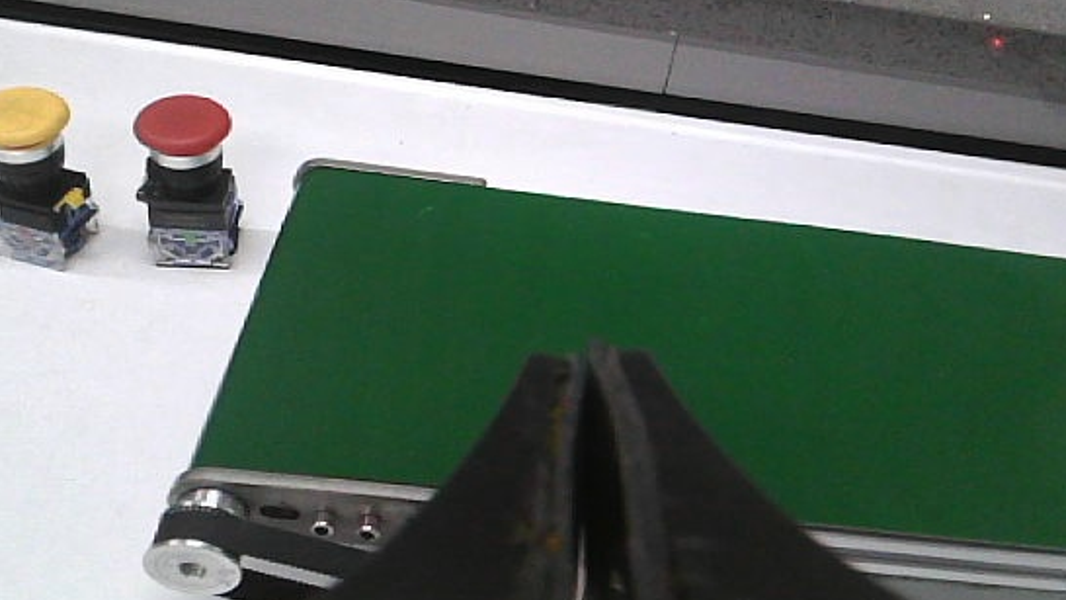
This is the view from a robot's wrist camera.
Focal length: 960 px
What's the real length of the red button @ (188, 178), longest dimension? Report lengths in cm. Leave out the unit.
8.1
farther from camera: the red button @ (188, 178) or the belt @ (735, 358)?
red button
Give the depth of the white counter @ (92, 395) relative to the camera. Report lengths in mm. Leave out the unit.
387
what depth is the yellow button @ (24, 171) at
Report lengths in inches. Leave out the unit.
15.9
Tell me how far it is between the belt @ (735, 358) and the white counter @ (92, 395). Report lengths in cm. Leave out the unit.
25.6
